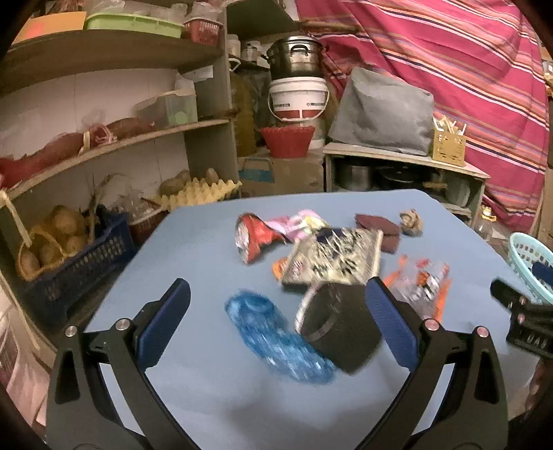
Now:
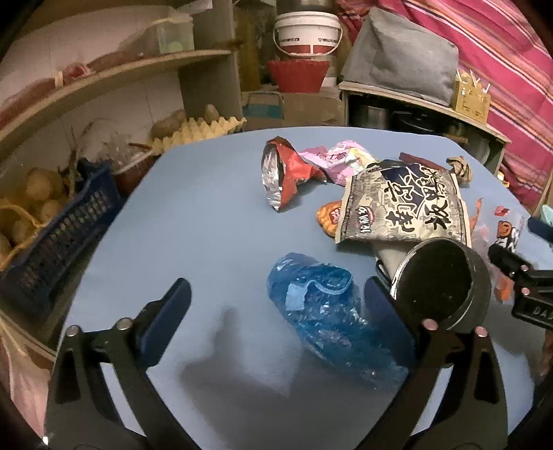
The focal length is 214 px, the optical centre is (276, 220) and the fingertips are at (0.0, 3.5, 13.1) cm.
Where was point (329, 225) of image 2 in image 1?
[278, 274]
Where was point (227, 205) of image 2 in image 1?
[213, 260]
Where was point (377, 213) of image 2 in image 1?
[305, 266]
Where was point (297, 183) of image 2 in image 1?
[260, 245]
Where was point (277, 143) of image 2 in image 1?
[246, 216]
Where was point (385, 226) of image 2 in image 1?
[309, 275]
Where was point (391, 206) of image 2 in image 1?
[315, 261]
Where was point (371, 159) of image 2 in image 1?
[319, 225]
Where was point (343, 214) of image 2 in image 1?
[286, 266]
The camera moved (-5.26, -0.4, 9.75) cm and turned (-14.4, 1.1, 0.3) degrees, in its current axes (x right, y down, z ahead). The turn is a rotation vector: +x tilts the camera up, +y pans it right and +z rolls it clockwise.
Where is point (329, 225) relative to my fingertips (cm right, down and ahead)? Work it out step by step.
Same point in image 1: (278, 274)
Lens distortion: small
Corrected for the turn = (278, 274) rotated by (14.4, -1.1, -0.3) degrees = (274, 219)
Disparity in x = 274 - 329 = -55 px
Pixels from centre = 274 - 276 = -2 px
Depth = (focal length · move right - pixels from centre · move ahead) / disparity = (214 · (-5.26) - (-2) · 9.75) / (-55) = (-1125.64 - (-19.5)) / (-55) = -1106.14 / (-55) = 20.1 cm
Right of the camera = (x - centre x) · depth / focal length = (329 - 276) · 20.1 / 214 = 5.0 cm
Down from the camera = (y - centre y) · depth / focal length = (225 - 220) · 20.1 / 214 = 0.5 cm
From the fingertips = (right, down, depth) - fingertips = (5.0, 0.5, 20.1) - (0.0, 3.5, 13.1) = (5.0, -3.0, 7.0) cm
Between the fingers? no
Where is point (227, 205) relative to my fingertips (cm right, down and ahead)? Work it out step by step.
Same point in image 1: (213, 260)
Lens distortion: too large to triangulate
Depth by eye ≈ 24.4 cm
Right of the camera = (x - centre x) · depth / focal length = (227 - 276) · 24.4 / 214 = -5.6 cm
Down from the camera = (y - centre y) · depth / focal length = (205 - 220) · 24.4 / 214 = -1.7 cm
From the fingertips = (right, down, depth) - fingertips = (-5.6, -1.7, 24.4) - (0.0, 3.5, 13.1) = (-5.6, -5.2, 11.3) cm
Between the fingers? no
